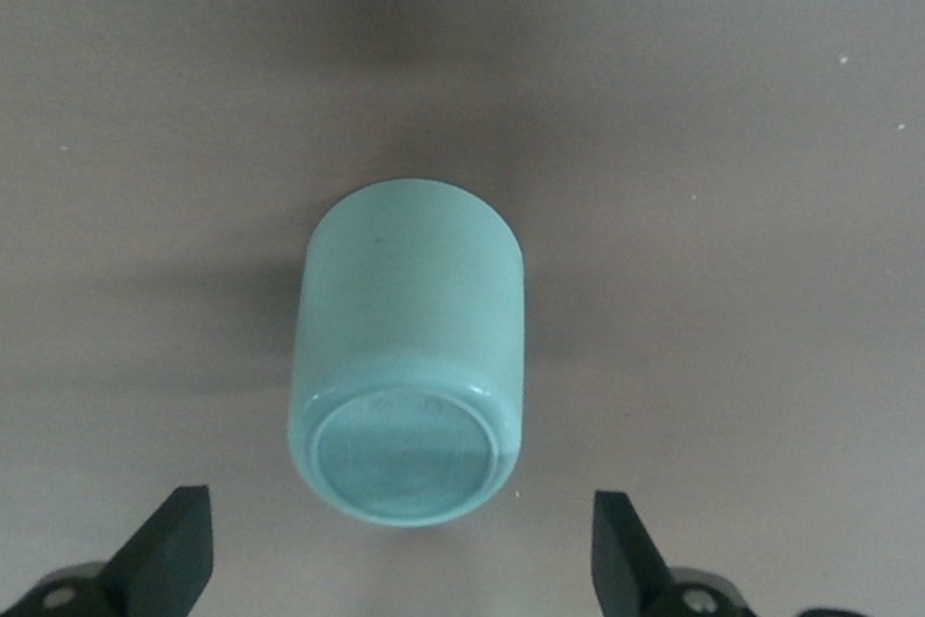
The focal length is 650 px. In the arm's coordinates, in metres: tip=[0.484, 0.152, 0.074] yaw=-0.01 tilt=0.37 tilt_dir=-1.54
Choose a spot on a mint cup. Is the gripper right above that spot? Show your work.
Mint cup: pixel (409, 369)
Spot straight below the gripper: (408, 505)
Error right in the image: about 0.002 m
Error up in the image: about 0.044 m
Image right, in the arm's axes = (cos(yaw), sin(yaw)) = (cos(-0.01), sin(-0.01)) = (1.000, -0.010)
Image up, in the arm's axes = (-sin(yaw), cos(yaw)) = (0.010, 1.000)
Move = error right * image right + error up * image up = 0.002 * (1.000, -0.010) + 0.044 * (0.010, 1.000) = (0.002, 0.044) m
Target = tip + move = (0.484, 0.152) + (0.002, 0.044) = (0.486, 0.196) m
Length of the move = sqrt(0.002^2 + 0.044^2) = 0.044 m
Lined up (within 0.02 m)? 0.044 >= 0.02, so no
